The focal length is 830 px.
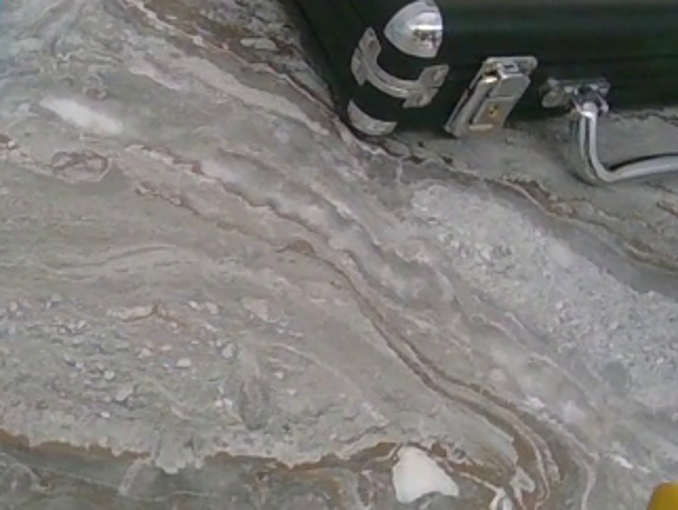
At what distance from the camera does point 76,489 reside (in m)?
0.227

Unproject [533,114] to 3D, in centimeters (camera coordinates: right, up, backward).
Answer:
(8.6, 6.3, -38.3)

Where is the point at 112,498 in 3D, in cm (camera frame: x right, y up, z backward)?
(-6.4, -6.9, -22.9)

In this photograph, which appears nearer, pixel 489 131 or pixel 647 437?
pixel 647 437

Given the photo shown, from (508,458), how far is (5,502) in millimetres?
161

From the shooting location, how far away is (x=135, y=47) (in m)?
0.343

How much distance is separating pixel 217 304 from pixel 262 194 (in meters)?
0.056

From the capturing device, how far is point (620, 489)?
0.293 meters

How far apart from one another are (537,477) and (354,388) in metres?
0.066

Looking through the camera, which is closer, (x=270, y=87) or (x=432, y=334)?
(x=432, y=334)

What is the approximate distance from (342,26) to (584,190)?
0.132 meters

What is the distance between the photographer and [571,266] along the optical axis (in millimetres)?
352

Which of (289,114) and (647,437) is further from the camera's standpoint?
(289,114)

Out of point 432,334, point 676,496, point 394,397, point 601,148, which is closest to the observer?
point 676,496

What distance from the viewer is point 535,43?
33.8 cm

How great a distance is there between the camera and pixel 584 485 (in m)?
0.289

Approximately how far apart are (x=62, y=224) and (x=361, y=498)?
13.4cm

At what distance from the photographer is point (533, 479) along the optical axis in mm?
283

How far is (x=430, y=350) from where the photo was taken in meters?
0.300

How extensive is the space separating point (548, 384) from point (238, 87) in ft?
0.558

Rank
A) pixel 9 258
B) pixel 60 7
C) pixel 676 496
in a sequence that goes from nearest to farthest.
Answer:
pixel 676 496 → pixel 9 258 → pixel 60 7

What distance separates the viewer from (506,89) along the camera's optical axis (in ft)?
1.127

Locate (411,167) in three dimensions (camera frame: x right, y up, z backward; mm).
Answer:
(30, 37, -355)
